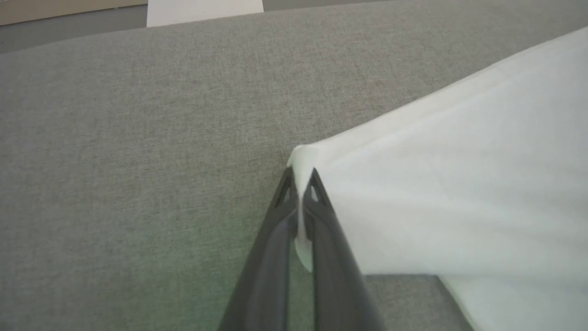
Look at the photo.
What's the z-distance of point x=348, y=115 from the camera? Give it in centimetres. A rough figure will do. approx. 12 centimetres
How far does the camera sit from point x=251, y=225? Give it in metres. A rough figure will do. approx. 0.11 metres
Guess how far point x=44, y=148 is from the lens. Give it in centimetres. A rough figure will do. approx. 12 centimetres
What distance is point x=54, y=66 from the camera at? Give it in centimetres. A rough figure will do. approx. 14 centimetres
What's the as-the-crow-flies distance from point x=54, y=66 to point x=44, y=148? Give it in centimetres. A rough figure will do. approx. 6 centimetres
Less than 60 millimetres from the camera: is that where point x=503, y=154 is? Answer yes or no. no
